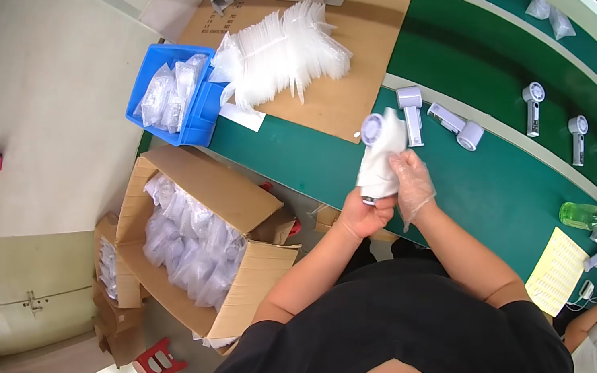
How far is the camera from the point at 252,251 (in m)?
0.59

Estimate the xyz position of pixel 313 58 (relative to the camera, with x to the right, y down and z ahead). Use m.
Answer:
(0.029, -0.305, 0.537)

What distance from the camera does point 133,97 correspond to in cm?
73.5

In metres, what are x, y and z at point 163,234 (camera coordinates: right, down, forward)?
(-0.520, 0.185, 0.841)

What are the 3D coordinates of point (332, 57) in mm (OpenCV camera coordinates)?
(72, -297, 511)

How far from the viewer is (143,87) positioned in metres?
0.73

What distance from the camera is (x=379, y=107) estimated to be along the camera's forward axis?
44.3 centimetres

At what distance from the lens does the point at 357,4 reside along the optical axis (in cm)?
60.4

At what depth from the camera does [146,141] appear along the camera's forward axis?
5.443 feet

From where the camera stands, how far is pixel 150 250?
813mm

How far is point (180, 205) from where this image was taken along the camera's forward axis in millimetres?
804

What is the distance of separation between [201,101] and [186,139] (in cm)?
11.6

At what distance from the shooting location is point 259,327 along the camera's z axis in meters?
0.34

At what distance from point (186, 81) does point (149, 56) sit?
0.32 metres
